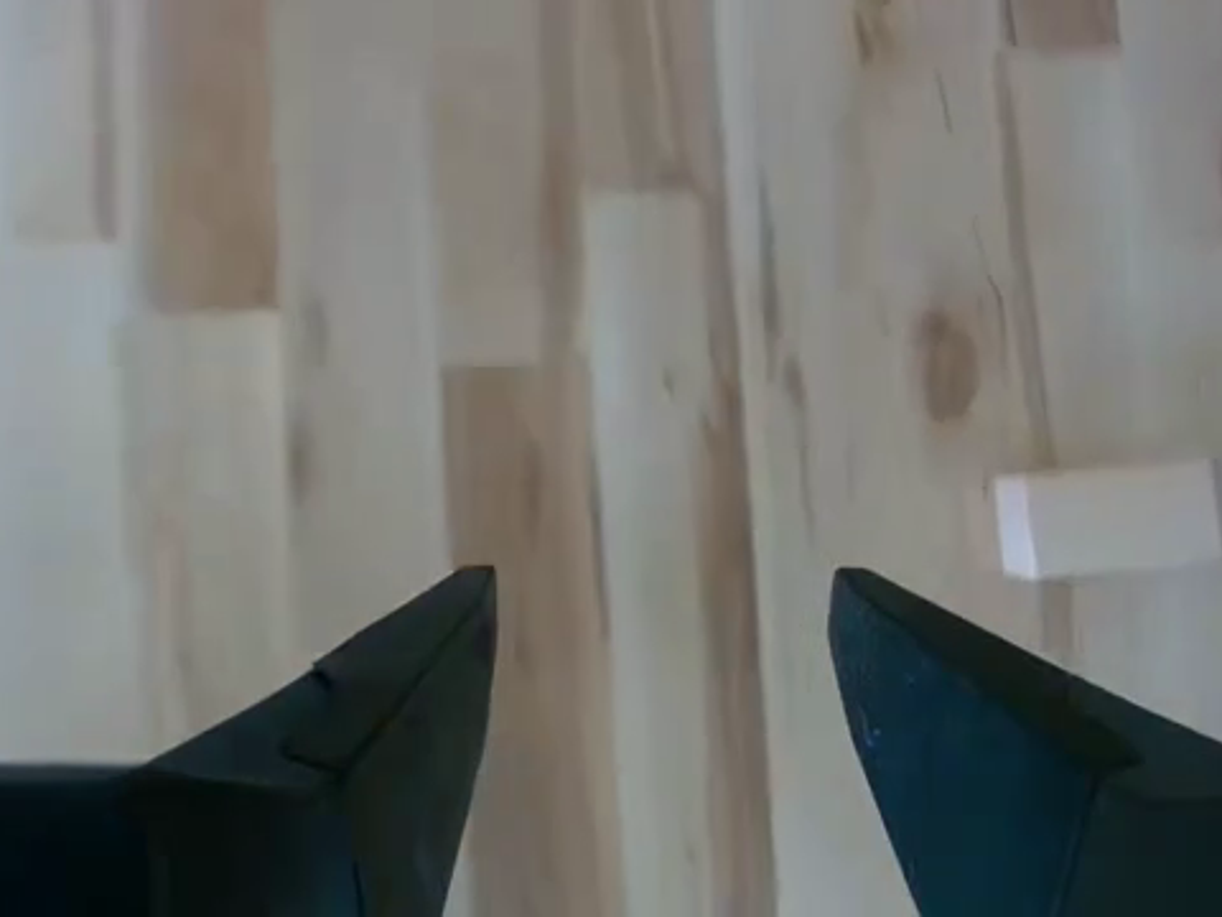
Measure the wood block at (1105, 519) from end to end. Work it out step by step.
Physical size ≈ 6.5 cm
Endpoints: (997, 530), (1220, 509)
Size in the image = sqrt((1220 - 997)^2 + (530 - 509)^2) = 224 px
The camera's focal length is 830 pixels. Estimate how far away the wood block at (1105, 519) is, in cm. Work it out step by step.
Depth = focal length * physical size / size in the image = 830 * 6.5 / 224 = 24.1 cm
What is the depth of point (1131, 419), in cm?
25.7
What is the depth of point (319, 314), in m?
0.235
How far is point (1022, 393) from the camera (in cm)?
25.4
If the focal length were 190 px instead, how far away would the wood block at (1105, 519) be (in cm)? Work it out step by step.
Depth = focal length * physical size / size in the image = 190 * 6.5 / 224 = 5.5 cm
